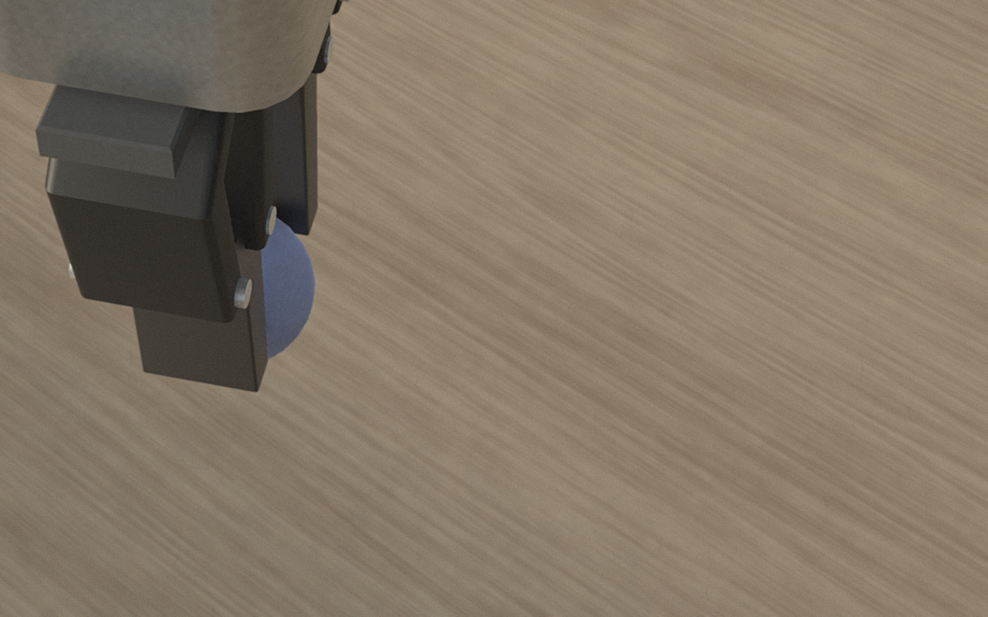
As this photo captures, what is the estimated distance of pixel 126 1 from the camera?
0.290m

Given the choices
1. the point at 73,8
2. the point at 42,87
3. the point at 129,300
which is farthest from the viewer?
the point at 42,87

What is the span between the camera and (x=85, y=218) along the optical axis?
32.4 centimetres

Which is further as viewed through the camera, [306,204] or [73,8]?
[306,204]

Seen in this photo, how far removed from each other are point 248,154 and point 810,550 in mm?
1127

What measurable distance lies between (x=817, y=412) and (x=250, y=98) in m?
1.247

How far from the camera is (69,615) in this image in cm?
139.2

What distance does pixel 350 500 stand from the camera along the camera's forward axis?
1461 millimetres

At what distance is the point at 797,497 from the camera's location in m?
1.463

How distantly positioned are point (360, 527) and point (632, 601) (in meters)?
0.179

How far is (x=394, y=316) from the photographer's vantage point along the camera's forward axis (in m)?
1.590

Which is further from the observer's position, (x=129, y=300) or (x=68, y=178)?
(x=129, y=300)

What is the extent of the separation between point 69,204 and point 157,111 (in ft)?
0.082

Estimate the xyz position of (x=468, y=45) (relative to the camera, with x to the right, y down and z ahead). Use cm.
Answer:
(-2.1, -21.0, 182.6)

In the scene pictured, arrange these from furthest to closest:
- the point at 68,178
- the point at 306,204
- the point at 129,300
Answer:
the point at 306,204 → the point at 129,300 → the point at 68,178

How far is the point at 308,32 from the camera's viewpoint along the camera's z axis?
30.2 cm

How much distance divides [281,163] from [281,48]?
9.8 centimetres

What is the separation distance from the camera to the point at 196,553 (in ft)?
4.687

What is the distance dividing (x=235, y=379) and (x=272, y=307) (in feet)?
0.047

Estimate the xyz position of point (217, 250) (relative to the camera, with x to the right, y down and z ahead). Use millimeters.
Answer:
(-39, -8, 327)

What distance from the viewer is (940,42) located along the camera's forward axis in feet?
5.999

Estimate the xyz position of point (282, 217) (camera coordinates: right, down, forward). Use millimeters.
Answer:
(-38, -16, 406)
